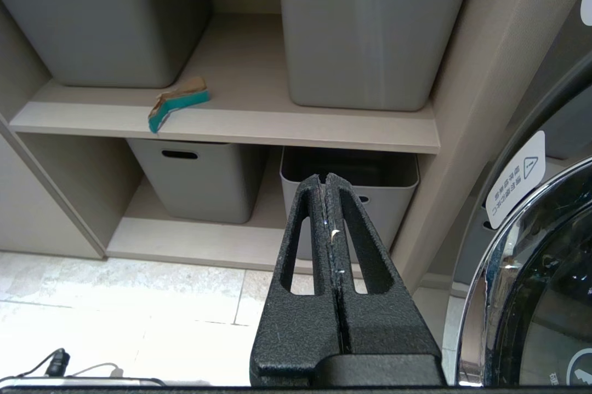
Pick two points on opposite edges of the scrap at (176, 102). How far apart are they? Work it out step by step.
Real size ≈ 11.4 cm
Edges: (148, 120), (206, 84)
Size in the image = √((206 − 148)² + (120 − 84)²) = 68 px
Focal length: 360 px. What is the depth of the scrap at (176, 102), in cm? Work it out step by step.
Depth = focal length × real size ÷ size in the image = 360 × 11.4 ÷ 68 = 60.4 cm
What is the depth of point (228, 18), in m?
0.84
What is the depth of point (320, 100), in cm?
60.0
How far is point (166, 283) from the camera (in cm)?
89.0
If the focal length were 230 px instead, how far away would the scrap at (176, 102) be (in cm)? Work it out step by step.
Depth = focal length × real size ÷ size in the image = 230 × 11.4 ÷ 68 = 38.6 cm
